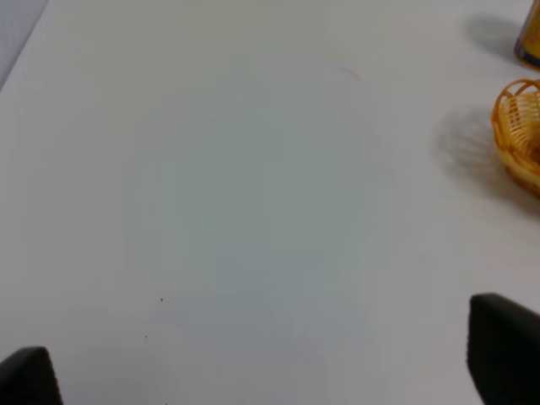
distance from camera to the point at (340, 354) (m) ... 0.34
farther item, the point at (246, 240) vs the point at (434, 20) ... point at (434, 20)
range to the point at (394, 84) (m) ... 0.52
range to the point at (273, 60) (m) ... 0.55
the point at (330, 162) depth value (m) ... 0.45
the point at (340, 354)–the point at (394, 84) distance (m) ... 0.29
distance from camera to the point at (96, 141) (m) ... 0.47
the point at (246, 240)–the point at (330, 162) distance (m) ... 0.11
